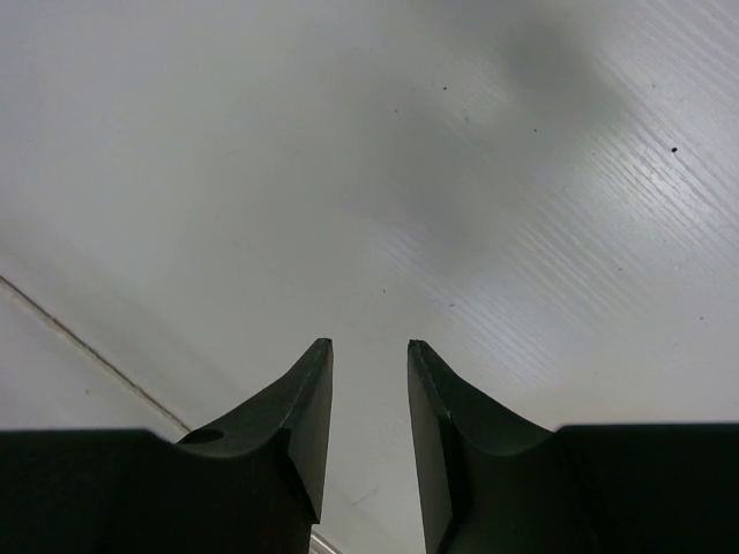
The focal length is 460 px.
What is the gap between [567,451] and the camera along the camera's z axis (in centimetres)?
3.4

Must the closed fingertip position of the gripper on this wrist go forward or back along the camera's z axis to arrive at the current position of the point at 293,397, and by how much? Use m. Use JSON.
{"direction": "back", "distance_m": 0.054}

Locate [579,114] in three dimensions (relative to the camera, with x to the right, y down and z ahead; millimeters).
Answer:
(92, -77, 206)

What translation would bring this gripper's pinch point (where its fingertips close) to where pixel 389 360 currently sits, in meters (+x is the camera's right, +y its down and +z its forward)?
(0.010, 0.029, 0.146)

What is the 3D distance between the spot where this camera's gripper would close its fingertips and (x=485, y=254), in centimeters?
12.1

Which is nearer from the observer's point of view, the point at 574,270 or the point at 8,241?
the point at 574,270

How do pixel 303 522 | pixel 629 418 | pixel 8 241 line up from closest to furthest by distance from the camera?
1. pixel 303 522
2. pixel 629 418
3. pixel 8 241

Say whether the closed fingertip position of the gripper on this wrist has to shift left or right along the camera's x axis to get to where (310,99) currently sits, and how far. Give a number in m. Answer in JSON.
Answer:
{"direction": "left", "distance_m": 0.033}

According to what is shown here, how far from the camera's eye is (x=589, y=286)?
0.776 ft

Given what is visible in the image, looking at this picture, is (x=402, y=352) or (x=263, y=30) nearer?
(x=263, y=30)

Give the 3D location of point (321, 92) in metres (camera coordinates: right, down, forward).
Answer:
(-0.030, -0.100, 0.238)

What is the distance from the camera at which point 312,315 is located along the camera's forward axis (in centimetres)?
30.0

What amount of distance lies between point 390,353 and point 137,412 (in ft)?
0.833

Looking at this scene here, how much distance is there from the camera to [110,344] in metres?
0.376

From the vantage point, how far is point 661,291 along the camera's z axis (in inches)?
8.92

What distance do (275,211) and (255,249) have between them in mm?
32

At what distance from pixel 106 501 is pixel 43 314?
44.7 cm

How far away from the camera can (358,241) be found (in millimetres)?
267

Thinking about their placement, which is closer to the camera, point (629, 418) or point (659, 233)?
point (659, 233)

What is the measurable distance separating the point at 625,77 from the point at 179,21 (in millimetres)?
228

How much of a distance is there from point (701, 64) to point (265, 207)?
0.226 meters

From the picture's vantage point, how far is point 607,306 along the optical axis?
0.238 metres

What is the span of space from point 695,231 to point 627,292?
42 millimetres

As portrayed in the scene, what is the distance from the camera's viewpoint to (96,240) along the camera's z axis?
332 mm

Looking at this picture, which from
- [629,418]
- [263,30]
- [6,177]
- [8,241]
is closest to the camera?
[263,30]

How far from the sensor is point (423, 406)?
94 mm

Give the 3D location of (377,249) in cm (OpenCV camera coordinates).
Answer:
(-0.1, -1.9, 26.5)
